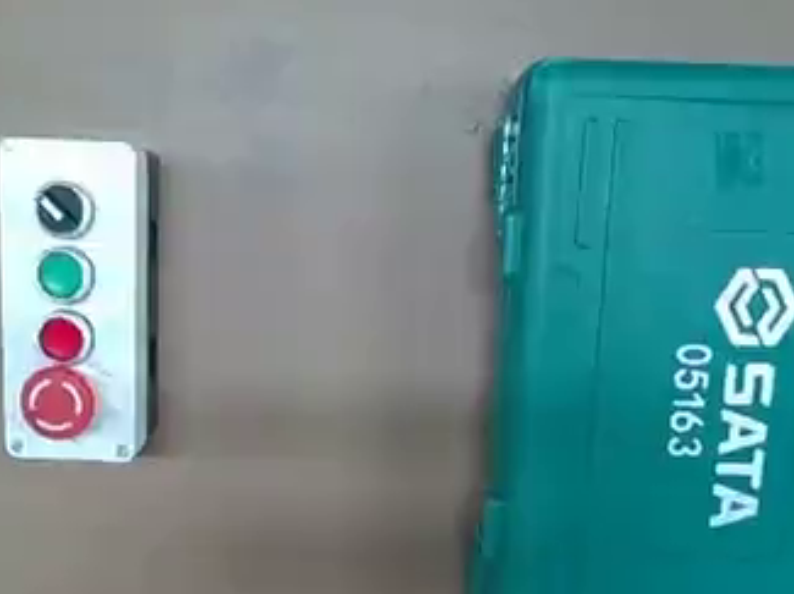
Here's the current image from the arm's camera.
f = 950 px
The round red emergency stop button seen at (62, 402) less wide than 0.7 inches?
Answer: no
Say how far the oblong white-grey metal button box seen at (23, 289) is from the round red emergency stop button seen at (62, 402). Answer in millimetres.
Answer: 63 millimetres
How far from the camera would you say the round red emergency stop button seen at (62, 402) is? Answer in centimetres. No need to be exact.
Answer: 49 centimetres
